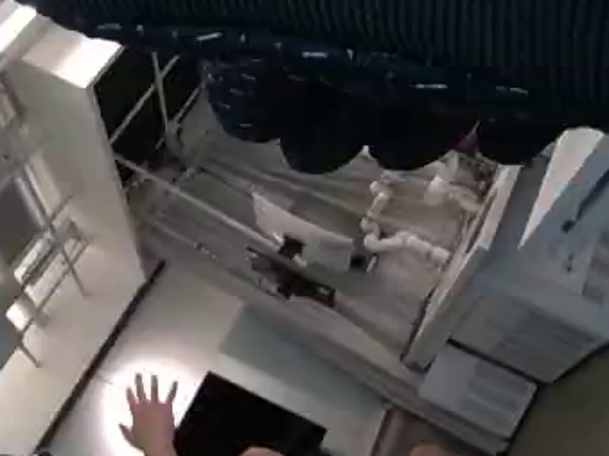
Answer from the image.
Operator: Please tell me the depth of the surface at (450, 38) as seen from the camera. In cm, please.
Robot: 7.2 centimetres
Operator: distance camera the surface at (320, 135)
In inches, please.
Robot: 4.9 inches
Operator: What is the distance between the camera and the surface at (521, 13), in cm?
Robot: 6.8 centimetres
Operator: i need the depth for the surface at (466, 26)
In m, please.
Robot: 0.070 metres
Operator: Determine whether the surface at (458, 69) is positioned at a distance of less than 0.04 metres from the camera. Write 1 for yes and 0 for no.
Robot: 0
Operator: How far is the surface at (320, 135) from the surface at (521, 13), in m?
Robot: 0.060 metres
